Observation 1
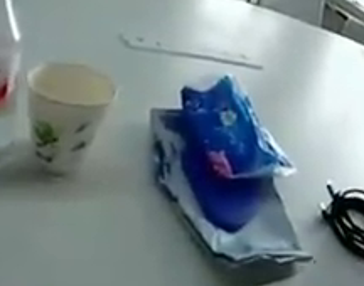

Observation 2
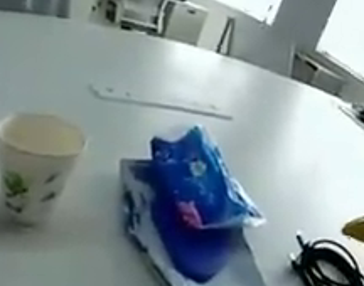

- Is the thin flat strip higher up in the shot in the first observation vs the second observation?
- yes
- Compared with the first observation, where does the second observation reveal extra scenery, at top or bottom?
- top
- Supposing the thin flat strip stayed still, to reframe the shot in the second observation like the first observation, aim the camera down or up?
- down
